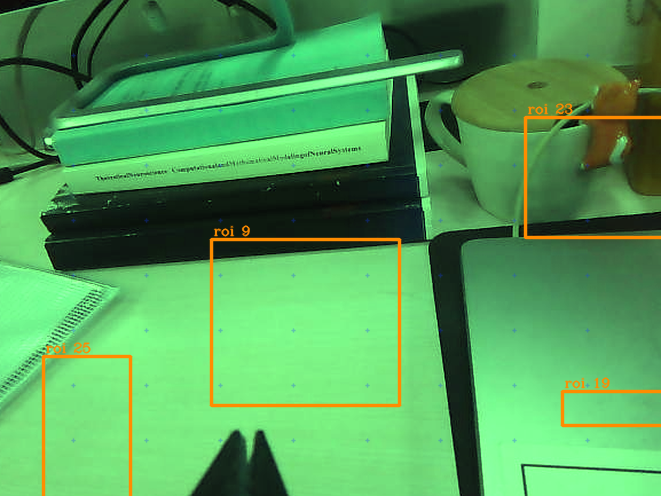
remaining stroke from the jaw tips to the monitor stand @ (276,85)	308 millimeters
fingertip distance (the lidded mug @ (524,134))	262 millimeters
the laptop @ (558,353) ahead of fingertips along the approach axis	108 millimeters
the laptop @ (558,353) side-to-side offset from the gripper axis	Right 119 millimeters
